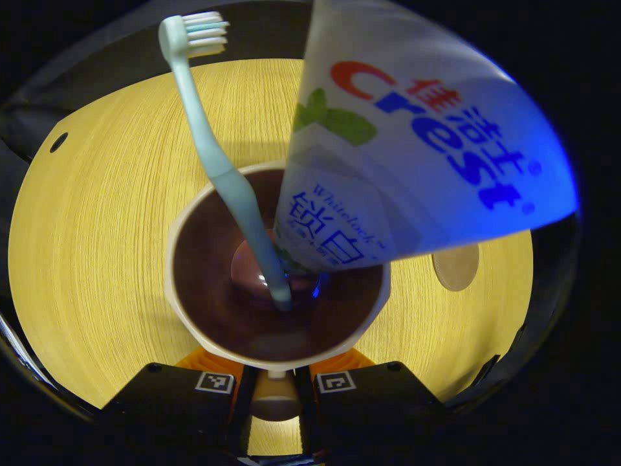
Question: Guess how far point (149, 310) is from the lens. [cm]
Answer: 15.9 centimetres

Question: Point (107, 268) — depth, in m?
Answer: 0.154 metres

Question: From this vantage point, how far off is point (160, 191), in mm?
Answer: 194 millimetres

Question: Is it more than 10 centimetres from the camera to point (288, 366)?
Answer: no

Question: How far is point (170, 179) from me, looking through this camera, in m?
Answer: 0.200 metres

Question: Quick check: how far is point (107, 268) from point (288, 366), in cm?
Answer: 25.0 centimetres

